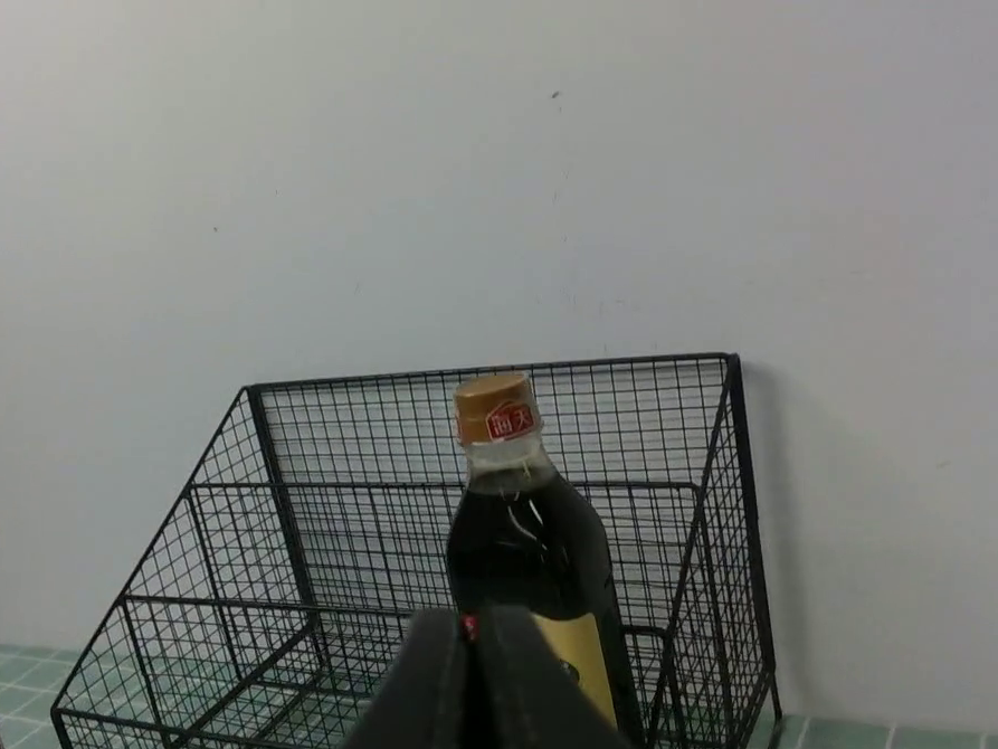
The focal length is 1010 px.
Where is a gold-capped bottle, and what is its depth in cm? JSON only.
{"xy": [530, 537], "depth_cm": 41.0}
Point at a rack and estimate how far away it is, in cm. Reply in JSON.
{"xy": [328, 559], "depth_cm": 78.7}
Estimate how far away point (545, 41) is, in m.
0.58
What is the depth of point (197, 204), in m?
0.74
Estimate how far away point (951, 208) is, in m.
0.52
